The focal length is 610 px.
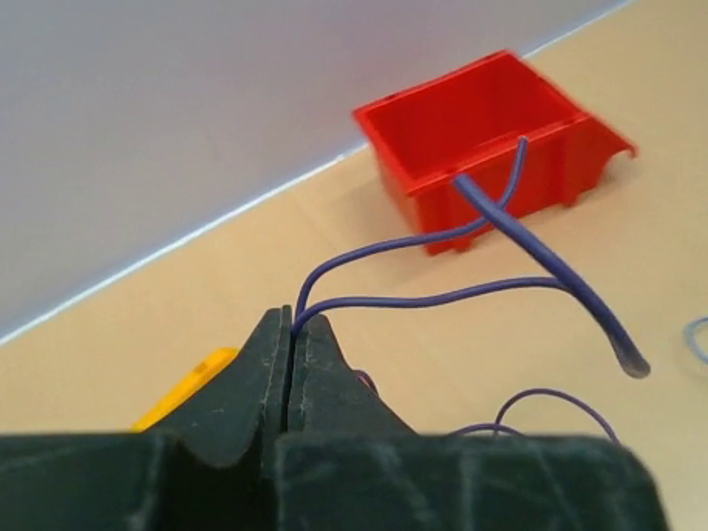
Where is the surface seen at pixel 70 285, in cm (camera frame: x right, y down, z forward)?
(-25.4, 1.8, 52.7)

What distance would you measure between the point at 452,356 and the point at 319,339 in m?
0.297

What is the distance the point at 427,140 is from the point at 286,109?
12.8cm

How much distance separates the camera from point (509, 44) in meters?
0.618

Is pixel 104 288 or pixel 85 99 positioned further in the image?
pixel 104 288

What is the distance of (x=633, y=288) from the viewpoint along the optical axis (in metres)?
0.407

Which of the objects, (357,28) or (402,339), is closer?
(402,339)

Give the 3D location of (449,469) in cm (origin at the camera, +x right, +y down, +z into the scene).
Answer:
(0.5, 1.1, 3.3)

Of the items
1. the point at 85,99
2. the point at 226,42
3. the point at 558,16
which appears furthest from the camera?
the point at 558,16

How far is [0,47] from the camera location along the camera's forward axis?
1.307ft

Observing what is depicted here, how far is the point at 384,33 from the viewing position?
1.773 ft

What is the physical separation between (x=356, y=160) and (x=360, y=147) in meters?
0.019

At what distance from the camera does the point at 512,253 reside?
1.479 ft

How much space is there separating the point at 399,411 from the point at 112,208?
0.300m

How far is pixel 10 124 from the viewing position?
0.429 metres

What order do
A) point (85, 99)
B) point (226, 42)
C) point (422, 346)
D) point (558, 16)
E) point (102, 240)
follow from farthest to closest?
point (558, 16) → point (102, 240) → point (226, 42) → point (85, 99) → point (422, 346)

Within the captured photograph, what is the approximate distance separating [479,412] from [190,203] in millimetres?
316

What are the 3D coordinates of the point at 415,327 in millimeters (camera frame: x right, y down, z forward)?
(42, 43, 425)

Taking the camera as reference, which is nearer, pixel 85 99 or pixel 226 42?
pixel 85 99

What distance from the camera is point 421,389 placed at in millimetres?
392

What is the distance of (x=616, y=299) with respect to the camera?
15.92 inches

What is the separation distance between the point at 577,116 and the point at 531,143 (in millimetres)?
36

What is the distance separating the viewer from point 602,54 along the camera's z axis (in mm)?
595
